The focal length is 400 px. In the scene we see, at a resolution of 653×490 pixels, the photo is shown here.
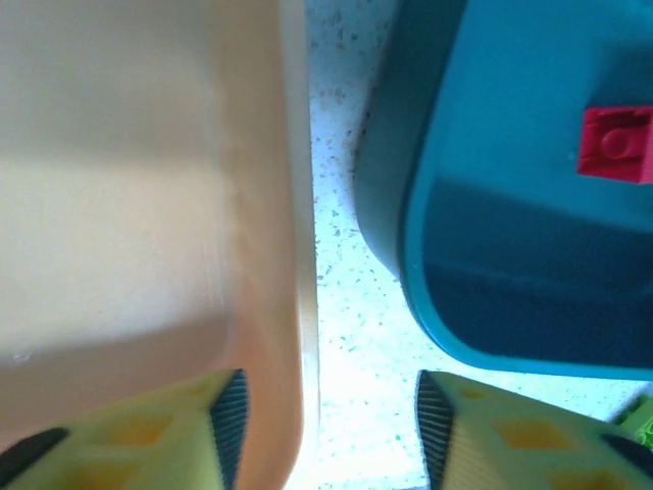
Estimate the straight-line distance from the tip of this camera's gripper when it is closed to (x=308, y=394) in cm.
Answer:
1.2

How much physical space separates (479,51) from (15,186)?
17.2 centimetres

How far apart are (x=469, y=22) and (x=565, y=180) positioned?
0.137m

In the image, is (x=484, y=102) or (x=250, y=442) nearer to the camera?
(x=250, y=442)

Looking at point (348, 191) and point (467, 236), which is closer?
point (348, 191)

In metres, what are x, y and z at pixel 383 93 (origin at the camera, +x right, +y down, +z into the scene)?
(0.020, -0.053, 0.139)

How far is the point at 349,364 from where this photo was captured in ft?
0.614

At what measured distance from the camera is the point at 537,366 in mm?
134

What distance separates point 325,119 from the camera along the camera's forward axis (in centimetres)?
14.9

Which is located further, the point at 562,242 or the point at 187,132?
the point at 562,242

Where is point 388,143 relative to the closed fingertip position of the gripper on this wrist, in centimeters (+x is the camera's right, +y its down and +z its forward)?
(1.7, -6.4, 2.6)

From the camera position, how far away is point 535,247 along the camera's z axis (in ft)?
0.660

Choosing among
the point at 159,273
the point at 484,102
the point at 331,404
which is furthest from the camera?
the point at 331,404

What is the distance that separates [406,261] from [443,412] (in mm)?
37

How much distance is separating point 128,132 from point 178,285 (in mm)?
56

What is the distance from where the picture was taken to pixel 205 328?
0.156 m

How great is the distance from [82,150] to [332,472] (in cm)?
18.6

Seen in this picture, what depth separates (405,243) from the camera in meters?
0.099

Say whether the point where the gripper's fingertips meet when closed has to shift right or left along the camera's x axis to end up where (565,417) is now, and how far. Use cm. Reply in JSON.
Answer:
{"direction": "right", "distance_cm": 3.9}

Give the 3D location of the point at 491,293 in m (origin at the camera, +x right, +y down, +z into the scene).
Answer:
(0.081, 0.024, 0.194)

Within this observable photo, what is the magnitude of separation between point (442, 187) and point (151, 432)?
0.468 feet

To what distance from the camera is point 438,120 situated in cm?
9.3

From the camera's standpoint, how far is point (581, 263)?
0.216m

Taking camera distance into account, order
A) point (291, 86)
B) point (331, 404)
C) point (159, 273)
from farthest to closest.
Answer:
point (331, 404), point (159, 273), point (291, 86)

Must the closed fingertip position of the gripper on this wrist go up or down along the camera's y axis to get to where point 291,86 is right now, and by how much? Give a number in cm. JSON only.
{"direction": "up", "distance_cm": 6.6}

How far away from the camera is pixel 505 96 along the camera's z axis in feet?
0.554

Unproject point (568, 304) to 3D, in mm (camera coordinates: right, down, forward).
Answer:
(130, 32, 211)
